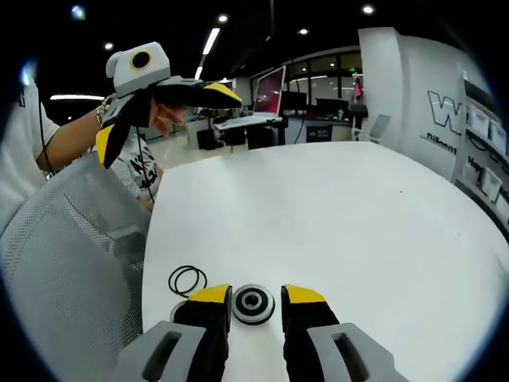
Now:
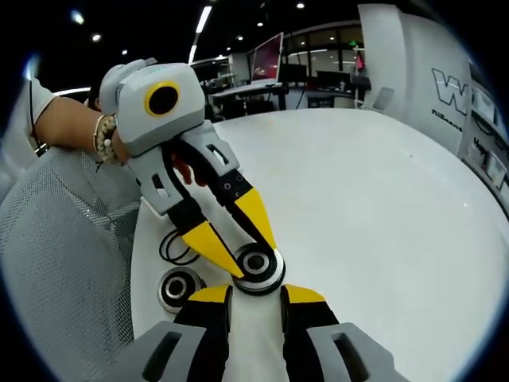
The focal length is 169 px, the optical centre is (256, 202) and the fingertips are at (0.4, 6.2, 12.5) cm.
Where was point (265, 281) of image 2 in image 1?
[259, 314]
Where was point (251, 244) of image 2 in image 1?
[248, 286]
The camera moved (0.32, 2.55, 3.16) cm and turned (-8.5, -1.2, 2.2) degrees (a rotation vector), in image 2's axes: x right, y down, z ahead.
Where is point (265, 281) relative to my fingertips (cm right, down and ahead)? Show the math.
Same point in image 1: (259, 314)
Lens distortion: too large to triangulate
Depth by eye ≈ 11.0 cm
Right of the camera ≈ 0.7 cm
Down from the camera ≈ 5.6 cm
From the fingertips = (right, down, depth) − fingertips = (0.7, 5.6, 11.0) − (0.4, 6.2, 12.5) = (0.3, -0.6, -1.5) cm
Between the fingers? yes
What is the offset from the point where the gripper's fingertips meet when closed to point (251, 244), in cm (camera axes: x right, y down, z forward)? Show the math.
Same point in image 1: (248, 286)
Lens distortion: too large to triangulate
Depth by eye ≈ 13.4 cm
Right of the camera ≈ -0.4 cm
Down from the camera ≈ 3.5 cm
From the fingertips = (right, down, depth) − fingertips = (-0.4, 3.5, 13.4) − (0.4, 6.2, 12.5) = (-0.8, -2.7, 0.9) cm
Between the fingers? no
